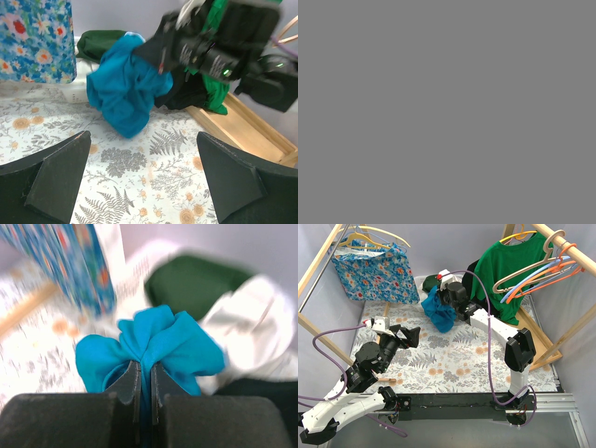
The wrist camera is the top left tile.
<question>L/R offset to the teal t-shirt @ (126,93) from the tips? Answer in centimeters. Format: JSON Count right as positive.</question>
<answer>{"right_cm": -4.5}</answer>
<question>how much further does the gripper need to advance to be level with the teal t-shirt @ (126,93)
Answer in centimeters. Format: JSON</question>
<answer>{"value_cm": 23.3}</answer>
